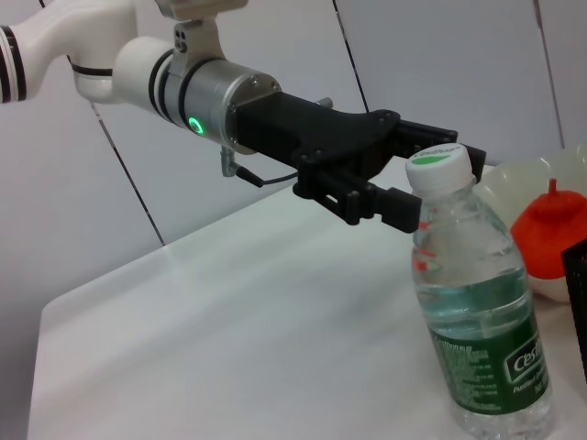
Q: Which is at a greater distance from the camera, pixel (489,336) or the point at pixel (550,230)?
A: point at pixel (550,230)
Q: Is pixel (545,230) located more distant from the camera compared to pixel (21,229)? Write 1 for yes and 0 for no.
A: 0
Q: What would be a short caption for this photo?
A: Robot gripper at a water bottle
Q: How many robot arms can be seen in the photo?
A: There is one robot arm in the photo.
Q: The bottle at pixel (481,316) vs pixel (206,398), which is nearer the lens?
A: bottle at pixel (481,316)
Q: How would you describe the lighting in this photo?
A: The scene is evenly lit, with a bright white tabletop and no harsh shadows.
